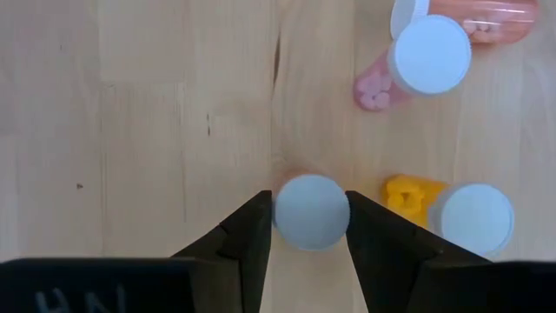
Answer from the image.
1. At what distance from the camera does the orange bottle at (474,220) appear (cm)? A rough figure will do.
10
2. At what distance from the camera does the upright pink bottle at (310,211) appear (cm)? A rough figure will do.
10
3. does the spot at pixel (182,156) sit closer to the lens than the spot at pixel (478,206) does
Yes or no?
no
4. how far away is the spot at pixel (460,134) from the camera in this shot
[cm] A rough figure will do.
20
